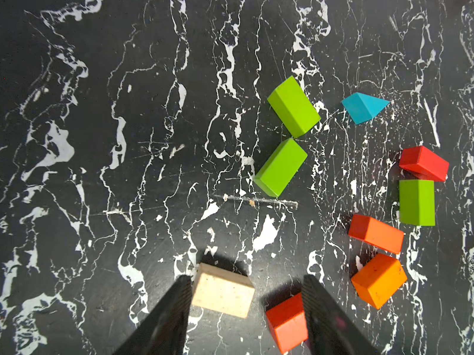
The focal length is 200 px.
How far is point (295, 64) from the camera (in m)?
0.266
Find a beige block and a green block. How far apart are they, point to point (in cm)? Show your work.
Beige block: at (223, 290), depth ≈ 19.7 cm
Green block: at (288, 100), depth ≈ 22.9 cm
Gap across the image ≈ 20.0 cm
Depth gap = 22.9 − 19.7 = 3.2 cm
Straight-line distance = √(gap across the image² + depth gap²) = √(20.0² + 3.2²) = 20.3 cm
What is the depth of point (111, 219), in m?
0.201
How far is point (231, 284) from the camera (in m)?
0.200
